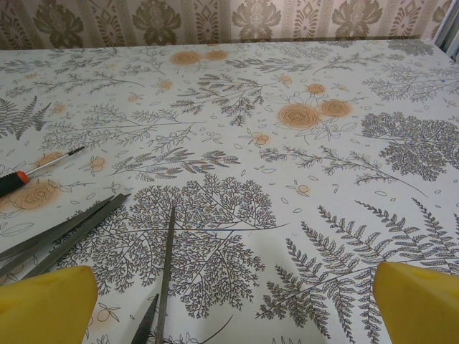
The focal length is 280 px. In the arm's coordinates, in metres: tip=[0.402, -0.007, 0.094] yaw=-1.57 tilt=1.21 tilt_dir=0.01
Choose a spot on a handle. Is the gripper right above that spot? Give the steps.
Handle: at (11, 182)
Where the gripper would land: (238, 339)
Offset right in the picture: about -0.176 m
Offset up in the picture: about 0.108 m
Picture right, in the arm's axes = (cos(yaw), sin(yaw)) = (cos(-1.57), sin(-1.57)) = (0.001, -1.000)
Picture up, in the arm's axes = (-sin(yaw), cos(yaw)) = (1.000, 0.001)
Move = offset right * picture right + offset up * picture up = -0.176 * (0.001, -1.000) + 0.108 * (1.000, 0.001) = (0.108, 0.176) m
Goal = tip + move = (0.402, -0.007) + (0.108, 0.176) = (0.510, 0.169) m
Length of the move = sqrt(0.108^2 + 0.176^2) = 0.206 m
Lined up (within 0.02 m)? 0.206 >= 0.02, so no
